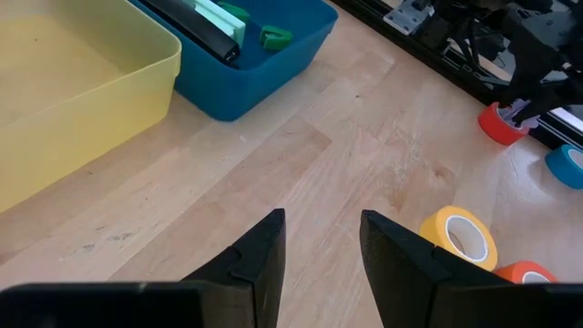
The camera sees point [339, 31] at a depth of 448 mm.
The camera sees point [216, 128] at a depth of 266 mm.
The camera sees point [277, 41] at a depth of 351 mm.
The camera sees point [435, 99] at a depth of 424 mm.
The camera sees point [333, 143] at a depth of 304 mm.
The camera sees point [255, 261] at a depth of 67 mm.
